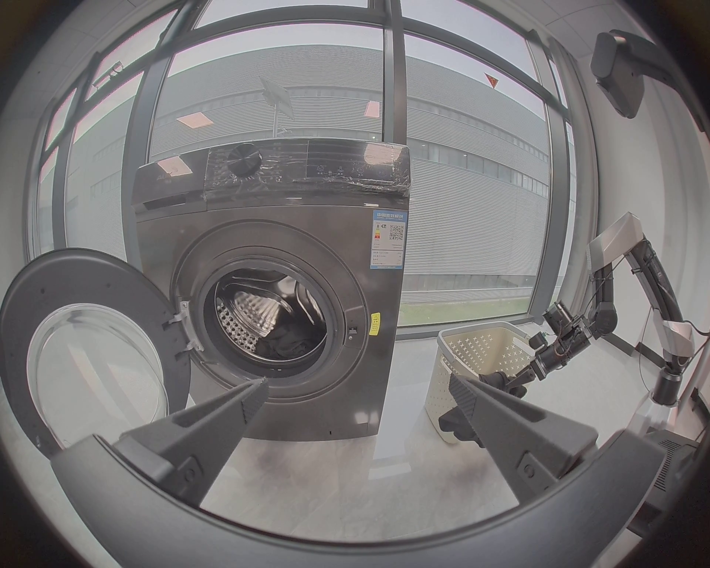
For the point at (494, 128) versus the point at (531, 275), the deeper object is the point at (531, 275).
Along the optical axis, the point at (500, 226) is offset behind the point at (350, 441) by 515 mm.
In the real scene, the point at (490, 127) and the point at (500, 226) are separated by 652 mm, point to point.
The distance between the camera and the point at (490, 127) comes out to 824 mm.
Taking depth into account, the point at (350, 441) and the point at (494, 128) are 1792 mm apart.
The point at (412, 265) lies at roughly 1052 mm from the camera.
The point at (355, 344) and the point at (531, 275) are 1720 mm apart.
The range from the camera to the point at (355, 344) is 424 mm.
